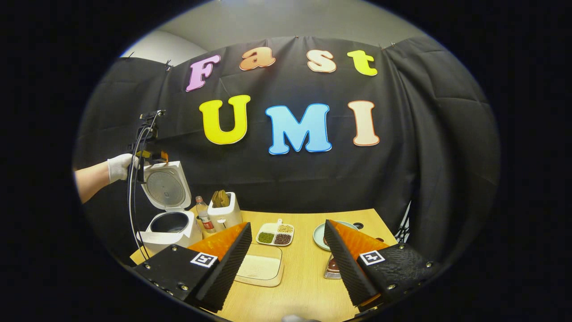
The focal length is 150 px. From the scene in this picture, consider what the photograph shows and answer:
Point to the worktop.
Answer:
(303, 286)

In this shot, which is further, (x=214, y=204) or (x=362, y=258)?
(x=214, y=204)

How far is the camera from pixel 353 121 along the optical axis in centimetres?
70.7

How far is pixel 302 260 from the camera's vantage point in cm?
39.6

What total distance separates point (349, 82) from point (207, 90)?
87.9 centimetres

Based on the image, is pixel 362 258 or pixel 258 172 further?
pixel 258 172

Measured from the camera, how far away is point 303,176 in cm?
77.7

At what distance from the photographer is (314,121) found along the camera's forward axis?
2.372 feet

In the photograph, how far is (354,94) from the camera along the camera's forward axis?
0.68 metres

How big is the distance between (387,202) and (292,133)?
75.0cm

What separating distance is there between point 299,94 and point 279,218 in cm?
74.7

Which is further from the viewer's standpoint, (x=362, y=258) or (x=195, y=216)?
(x=195, y=216)

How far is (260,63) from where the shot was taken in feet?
2.16

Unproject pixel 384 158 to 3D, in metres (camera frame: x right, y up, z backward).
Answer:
(0.574, 0.035, -0.714)

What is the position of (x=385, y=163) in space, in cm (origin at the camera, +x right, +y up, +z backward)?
(58.8, 0.2, -71.3)

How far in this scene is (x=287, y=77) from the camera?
67.8 centimetres

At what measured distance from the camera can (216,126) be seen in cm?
73.4

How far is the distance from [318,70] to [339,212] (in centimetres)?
92.3
